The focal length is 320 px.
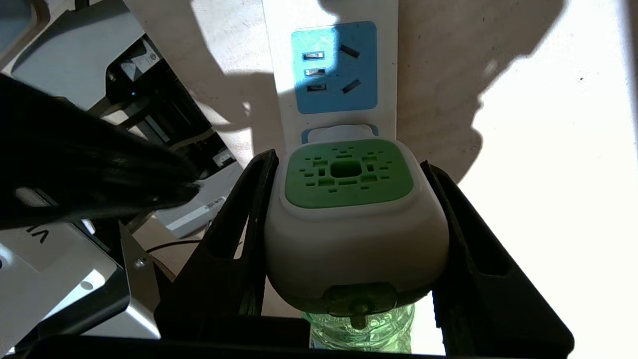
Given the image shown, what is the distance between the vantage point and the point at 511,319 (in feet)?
0.211

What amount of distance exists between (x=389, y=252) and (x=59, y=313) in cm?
40.9

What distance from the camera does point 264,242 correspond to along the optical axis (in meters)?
0.089

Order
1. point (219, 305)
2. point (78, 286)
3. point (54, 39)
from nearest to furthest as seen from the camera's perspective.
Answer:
point (219, 305) → point (78, 286) → point (54, 39)

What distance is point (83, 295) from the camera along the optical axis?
12.83 inches

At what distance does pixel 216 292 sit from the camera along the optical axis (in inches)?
2.82

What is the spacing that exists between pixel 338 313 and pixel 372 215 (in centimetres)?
2.7

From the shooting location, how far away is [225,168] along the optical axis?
76.2 cm

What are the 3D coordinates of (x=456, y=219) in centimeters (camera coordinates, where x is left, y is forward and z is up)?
(-4.1, 9.4, -1.2)

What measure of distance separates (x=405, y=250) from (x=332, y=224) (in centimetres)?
2.0

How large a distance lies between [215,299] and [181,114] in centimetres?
74.1

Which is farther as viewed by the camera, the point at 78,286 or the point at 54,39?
the point at 54,39

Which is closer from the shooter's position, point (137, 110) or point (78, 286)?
point (78, 286)

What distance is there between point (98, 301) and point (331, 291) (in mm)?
356

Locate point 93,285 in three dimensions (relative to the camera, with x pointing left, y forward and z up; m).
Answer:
(0.226, 0.320, -0.107)

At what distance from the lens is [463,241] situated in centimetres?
8.3

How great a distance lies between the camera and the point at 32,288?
0.275 m

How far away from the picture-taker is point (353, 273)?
81 millimetres

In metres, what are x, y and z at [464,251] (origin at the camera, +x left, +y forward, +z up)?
(-0.037, 0.080, -0.018)

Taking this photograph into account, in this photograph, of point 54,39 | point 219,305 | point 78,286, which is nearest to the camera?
point 219,305

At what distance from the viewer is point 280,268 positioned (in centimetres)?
8.5

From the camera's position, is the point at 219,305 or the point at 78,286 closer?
the point at 219,305
